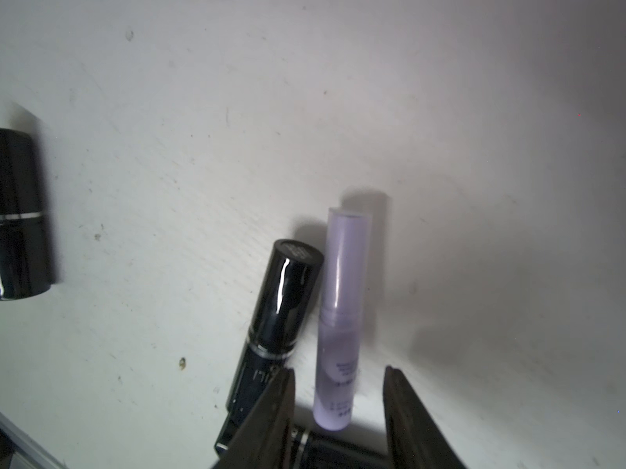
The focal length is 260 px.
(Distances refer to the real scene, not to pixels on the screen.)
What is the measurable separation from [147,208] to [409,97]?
0.123 meters

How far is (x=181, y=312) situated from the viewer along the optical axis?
0.447 ft

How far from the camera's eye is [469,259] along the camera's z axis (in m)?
0.095

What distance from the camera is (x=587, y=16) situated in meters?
0.073

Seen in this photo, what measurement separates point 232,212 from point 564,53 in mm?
130

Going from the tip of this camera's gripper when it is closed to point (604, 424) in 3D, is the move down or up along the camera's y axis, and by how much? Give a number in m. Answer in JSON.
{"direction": "down", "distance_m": 0.018}

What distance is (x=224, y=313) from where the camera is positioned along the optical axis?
129 millimetres

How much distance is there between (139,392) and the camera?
6.10 inches

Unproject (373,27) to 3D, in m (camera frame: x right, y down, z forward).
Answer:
(0.022, -0.067, 0.090)

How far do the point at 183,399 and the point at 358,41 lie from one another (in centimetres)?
17.8

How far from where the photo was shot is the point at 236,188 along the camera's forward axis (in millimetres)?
115

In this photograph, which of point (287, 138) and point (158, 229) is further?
point (158, 229)

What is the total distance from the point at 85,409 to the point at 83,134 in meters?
0.149

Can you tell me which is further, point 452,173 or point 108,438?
point 108,438

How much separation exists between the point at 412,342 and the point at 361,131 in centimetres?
8.2

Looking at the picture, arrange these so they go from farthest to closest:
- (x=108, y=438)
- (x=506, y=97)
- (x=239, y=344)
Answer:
(x=108, y=438), (x=239, y=344), (x=506, y=97)

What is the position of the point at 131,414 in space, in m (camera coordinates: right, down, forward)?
(-0.103, 0.096, 0.160)

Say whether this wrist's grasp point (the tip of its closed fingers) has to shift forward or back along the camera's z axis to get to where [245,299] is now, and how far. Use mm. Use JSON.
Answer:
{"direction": "forward", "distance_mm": 30}

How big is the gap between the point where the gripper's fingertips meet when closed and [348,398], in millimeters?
17

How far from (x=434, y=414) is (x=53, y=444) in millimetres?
238

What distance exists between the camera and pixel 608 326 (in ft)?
0.281

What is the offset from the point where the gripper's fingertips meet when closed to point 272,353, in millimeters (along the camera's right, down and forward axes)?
(-24, -6, 11)

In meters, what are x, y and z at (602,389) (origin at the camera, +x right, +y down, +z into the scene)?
(0.108, 0.054, 0.090)

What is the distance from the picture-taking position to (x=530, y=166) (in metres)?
0.084

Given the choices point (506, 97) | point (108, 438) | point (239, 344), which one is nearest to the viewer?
point (506, 97)

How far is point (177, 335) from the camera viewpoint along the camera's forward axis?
14.0 cm
